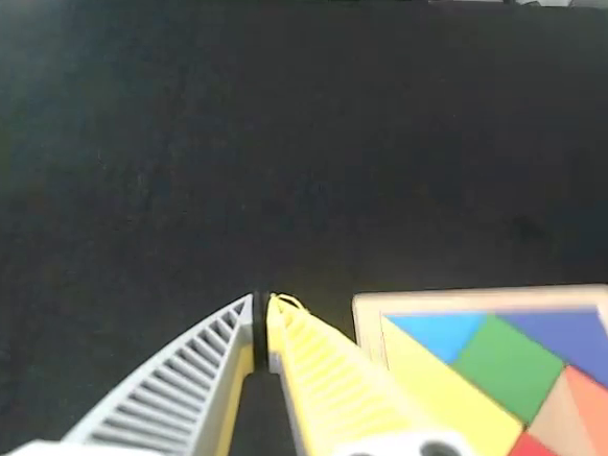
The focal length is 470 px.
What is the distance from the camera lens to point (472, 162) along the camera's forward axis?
0.276 metres

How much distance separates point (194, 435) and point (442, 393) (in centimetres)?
14.5

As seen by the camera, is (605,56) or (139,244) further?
(605,56)

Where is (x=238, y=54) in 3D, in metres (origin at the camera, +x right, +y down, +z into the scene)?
(-0.048, -0.127, 0.348)

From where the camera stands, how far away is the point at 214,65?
0.340 meters

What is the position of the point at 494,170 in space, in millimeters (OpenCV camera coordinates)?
(107, -32, 272)

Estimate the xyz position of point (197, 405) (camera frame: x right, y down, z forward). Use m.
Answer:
(-0.020, 0.033, 0.088)

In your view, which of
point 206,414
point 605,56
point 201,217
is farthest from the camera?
point 605,56

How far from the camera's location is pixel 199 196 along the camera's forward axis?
0.853ft

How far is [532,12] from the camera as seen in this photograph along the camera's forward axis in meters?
0.374

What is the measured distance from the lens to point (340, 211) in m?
0.259

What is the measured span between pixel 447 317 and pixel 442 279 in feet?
0.072

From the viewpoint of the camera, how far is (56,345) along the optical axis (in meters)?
0.209

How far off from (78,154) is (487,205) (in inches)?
9.27

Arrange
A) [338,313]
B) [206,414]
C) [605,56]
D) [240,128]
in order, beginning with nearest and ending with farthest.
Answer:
[206,414]
[338,313]
[240,128]
[605,56]

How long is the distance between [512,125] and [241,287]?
0.192m

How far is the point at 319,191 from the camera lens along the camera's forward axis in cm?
26.6

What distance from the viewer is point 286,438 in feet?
0.631

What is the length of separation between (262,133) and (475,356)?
17.2cm

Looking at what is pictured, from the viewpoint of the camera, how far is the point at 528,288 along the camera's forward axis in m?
0.232

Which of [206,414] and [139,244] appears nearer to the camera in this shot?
[206,414]

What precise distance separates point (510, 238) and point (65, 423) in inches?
8.74

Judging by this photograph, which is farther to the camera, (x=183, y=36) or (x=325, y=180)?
(x=183, y=36)
